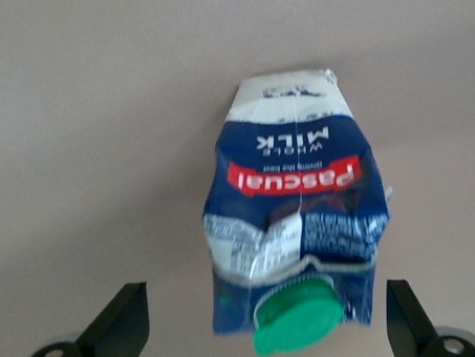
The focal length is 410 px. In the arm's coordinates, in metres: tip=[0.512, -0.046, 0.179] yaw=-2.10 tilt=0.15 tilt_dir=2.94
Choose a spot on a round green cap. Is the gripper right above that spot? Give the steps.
Round green cap: at (304, 311)
Going straight down, the gripper lands at: (267, 288)
Error right in the image ≈ 0.014 m
Error up in the image ≈ 0.004 m
Image right, in the arm's axes = (cos(yaw), sin(yaw)) = (cos(-2.10), sin(-2.10)) = (-0.505, -0.863)
Image up, in the arm's axes = (-sin(yaw), cos(yaw)) = (0.863, -0.505)
Move = error right * image right + error up * image up = 0.014 * (-0.505, -0.863) + 0.004 * (0.863, -0.505) = (-0.004, -0.014) m
New position = tip + move = (0.512, -0.046) + (-0.004, -0.014) = (0.508, -0.060) m
Distance to move = sqrt((-0.004)^2 + (-0.014)^2) = 0.015 m
Lined up (within 0.02 m)? 0.015 < 0.02, so yes
